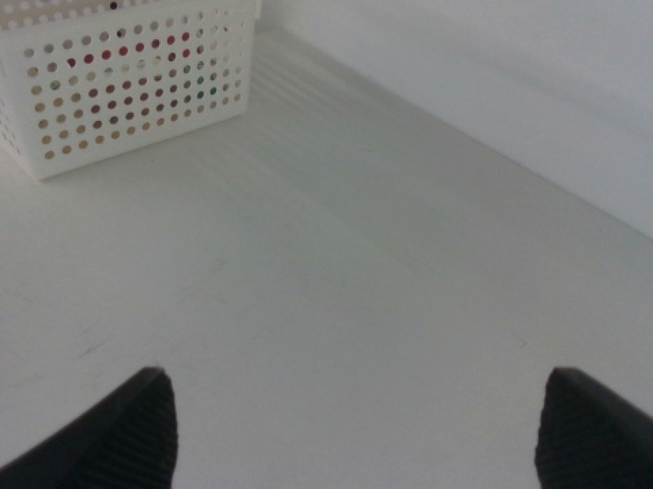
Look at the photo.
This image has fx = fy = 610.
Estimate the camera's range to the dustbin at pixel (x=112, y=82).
54.2 cm.

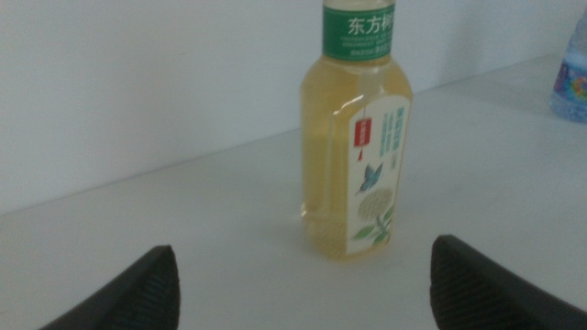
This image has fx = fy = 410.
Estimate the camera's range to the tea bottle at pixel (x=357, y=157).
24.3 cm.

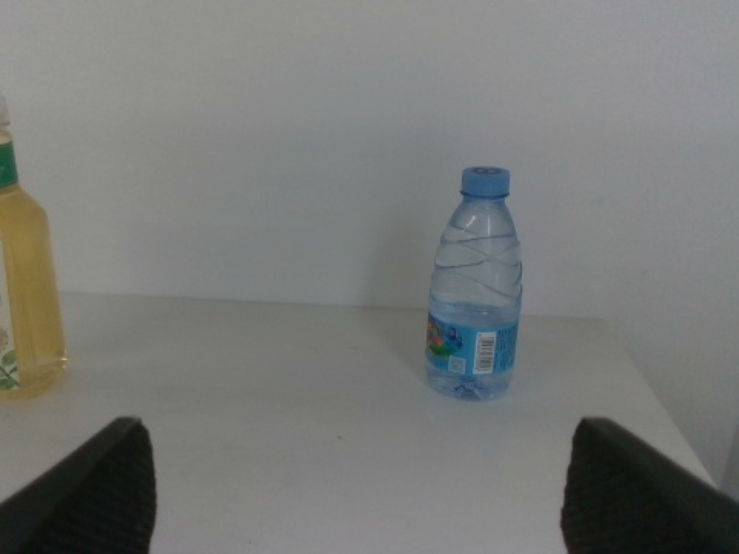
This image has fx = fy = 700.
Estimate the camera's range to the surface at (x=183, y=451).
43.6 cm.

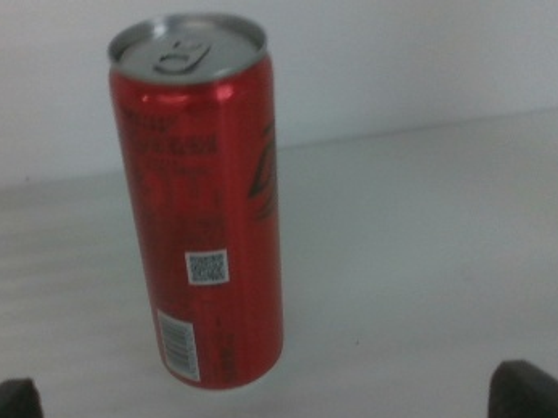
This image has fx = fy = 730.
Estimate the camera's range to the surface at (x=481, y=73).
48.1 cm.

